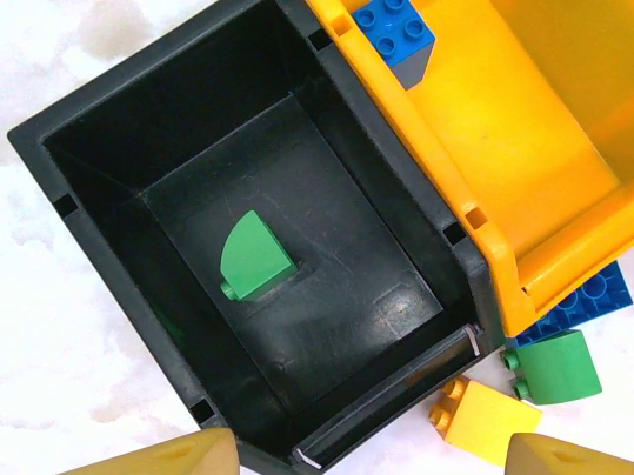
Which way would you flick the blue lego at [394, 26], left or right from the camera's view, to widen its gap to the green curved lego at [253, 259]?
right
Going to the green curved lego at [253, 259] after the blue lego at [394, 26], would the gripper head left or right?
left
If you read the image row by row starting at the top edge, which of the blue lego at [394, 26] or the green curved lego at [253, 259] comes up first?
the blue lego
